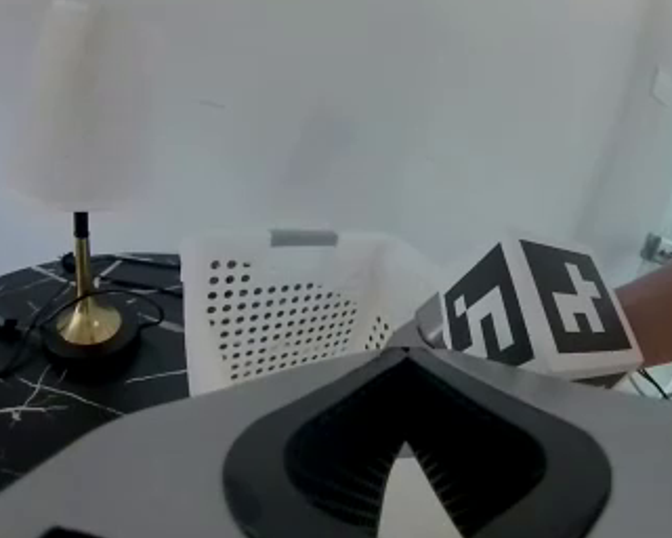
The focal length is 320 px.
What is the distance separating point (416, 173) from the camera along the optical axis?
1.999 feet

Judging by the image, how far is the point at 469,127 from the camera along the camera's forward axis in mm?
559

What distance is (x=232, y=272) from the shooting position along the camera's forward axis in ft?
1.026

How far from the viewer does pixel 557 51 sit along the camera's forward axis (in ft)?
1.523

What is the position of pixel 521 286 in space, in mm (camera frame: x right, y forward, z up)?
(73, 114, -10)

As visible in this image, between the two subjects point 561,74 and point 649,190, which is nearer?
point 561,74

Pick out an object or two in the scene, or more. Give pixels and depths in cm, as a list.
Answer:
- basket [286, 316]: 37.3 cm

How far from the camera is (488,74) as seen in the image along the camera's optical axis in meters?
0.501

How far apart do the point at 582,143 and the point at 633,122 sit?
0.654 feet

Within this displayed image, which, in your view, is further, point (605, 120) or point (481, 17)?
point (605, 120)

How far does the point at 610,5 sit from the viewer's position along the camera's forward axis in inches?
15.38

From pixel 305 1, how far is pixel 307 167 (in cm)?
31.0

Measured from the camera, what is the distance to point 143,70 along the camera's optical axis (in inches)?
19.38

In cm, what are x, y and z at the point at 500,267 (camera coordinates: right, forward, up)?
(6.9, 12.4, -0.2)

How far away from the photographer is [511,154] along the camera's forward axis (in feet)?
1.932

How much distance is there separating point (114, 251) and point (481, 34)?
35.51 inches

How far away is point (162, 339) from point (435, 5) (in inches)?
28.29

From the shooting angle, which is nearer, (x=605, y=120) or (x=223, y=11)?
(x=223, y=11)
